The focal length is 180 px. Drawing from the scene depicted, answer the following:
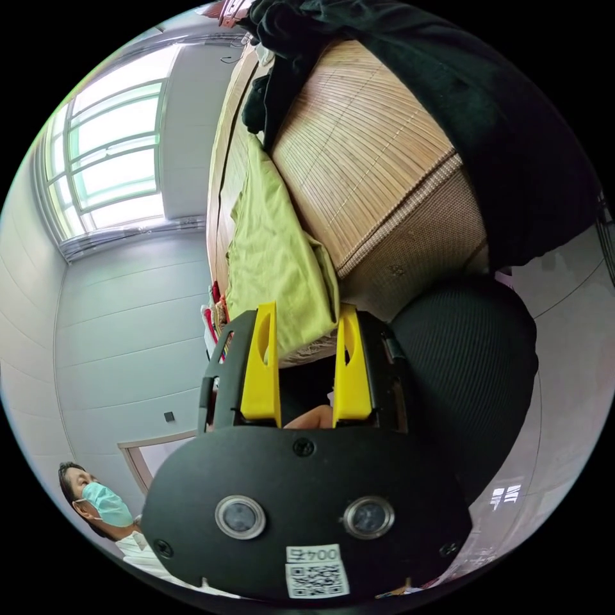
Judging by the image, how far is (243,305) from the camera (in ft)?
1.36

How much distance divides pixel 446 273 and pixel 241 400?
0.547ft

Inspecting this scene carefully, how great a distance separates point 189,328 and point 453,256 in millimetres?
2077

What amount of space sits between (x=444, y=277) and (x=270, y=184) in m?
0.19

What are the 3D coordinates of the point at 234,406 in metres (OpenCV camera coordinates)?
(-0.030, 0.036, 0.060)

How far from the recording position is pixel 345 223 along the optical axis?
0.378ft

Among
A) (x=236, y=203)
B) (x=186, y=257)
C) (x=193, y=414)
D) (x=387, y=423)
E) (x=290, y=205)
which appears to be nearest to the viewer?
(x=387, y=423)

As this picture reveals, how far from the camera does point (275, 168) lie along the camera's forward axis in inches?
6.64

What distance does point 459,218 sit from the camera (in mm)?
76

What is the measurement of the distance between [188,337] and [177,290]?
568 millimetres

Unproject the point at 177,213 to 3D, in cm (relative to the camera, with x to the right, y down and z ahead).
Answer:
(-166.3, -125.7, 167.2)

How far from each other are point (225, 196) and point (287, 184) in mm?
524

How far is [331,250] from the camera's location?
0.436 ft

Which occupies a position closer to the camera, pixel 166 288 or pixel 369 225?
pixel 369 225

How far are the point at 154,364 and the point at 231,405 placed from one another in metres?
2.02

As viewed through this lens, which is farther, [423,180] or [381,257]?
[381,257]

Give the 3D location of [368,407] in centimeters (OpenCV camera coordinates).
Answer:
(2.3, 3.6, 6.1)

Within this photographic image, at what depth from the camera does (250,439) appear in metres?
0.04

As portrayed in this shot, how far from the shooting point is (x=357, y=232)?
10.8cm

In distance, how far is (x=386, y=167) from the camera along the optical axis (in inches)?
3.02

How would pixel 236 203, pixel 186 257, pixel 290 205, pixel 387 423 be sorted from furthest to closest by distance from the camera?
pixel 186 257, pixel 236 203, pixel 290 205, pixel 387 423

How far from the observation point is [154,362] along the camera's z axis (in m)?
1.32

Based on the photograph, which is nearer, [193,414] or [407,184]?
[407,184]
